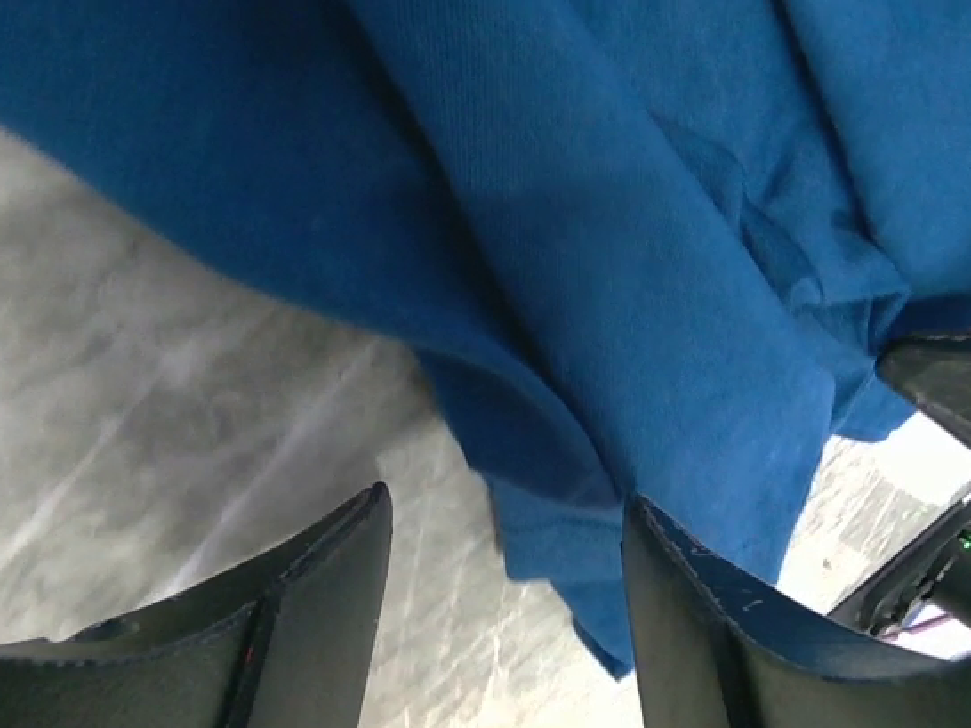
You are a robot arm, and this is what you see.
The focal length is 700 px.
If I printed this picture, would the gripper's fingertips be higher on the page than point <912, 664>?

Yes.

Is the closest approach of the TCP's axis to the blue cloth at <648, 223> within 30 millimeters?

No.

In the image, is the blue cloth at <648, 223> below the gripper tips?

No.

